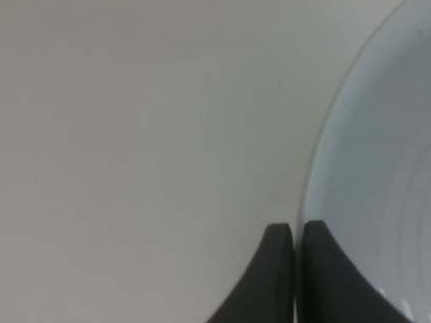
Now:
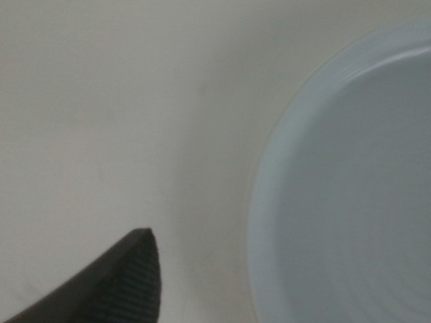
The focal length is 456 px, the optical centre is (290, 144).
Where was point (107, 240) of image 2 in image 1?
[189, 314]
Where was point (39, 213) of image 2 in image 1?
[134, 287]
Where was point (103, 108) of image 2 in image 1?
[190, 196]
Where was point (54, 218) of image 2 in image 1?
[146, 292]
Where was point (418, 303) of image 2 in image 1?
out of view
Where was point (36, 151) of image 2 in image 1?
[134, 233]
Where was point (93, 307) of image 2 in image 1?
on the gripper
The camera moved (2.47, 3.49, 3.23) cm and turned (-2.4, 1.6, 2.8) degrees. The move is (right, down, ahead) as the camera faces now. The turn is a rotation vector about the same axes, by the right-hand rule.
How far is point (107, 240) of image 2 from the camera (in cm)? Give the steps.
Match in image 1: (189, 314)
Lens distortion: small
With the camera's turn undone = (189, 314) rotated by (2.4, -1.6, -2.8) degrees = (185, 299)
Shift in x = 185 - 107 = 78 px
Pixels from centre = 185 - 290 = -105 px
Depth = (focal length · move right - pixels from centre · move ahead) / shift = (456 · 2.47 - (-105) · 3.23) / 78 = (1126.32 - (-339.15)) / 78 = 1465.47 / 78 = 18.8 cm
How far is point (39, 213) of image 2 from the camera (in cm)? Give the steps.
Match in image 1: (134, 287)
Lens distortion: small
With the camera's turn undone = (134, 287) rotated by (2.4, -1.6, -2.8) degrees = (128, 275)
Shift in x = 128 - 39 = 89 px
Pixels from centre = 128 - 290 = -162 px
Depth = (focal length · move right - pixels from centre · move ahead) / shift = (456 · 2.47 - (-162) · 3.23) / 89 = (1126.32 - (-523.26)) / 89 = 1649.58 / 89 = 18.5 cm
